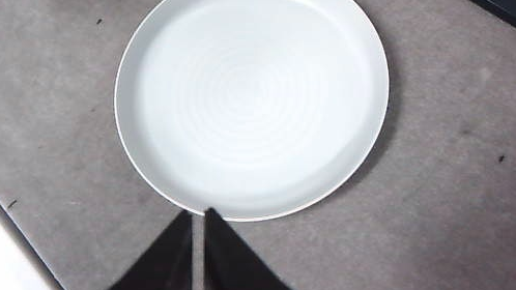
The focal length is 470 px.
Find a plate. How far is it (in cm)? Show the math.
Pixel: (251, 92)
Opposite edges: (115, 92), (388, 92)
Span in pixels = 388 - 115 = 273 px
Actual span ≈ 18.3 cm
Depth = focal length · actual span / span in pixels = 470 · 18.3 / 273 = 31.5 cm
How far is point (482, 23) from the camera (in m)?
0.31
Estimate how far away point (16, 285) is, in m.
0.33
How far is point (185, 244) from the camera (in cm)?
10.1
